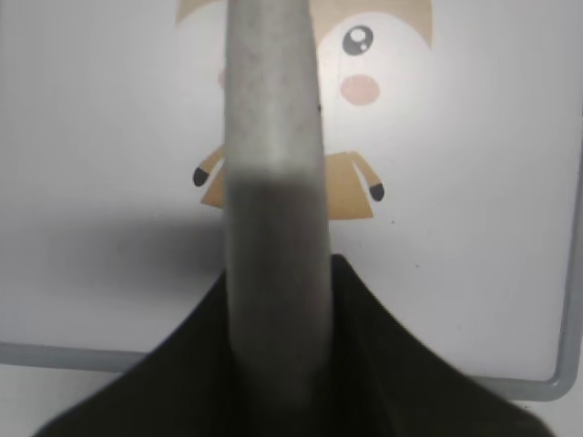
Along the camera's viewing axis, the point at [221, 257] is 16.1 cm out.
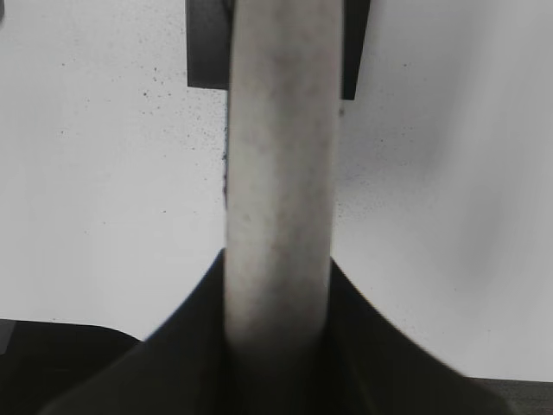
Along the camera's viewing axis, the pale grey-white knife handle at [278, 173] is 7.7 cm out.
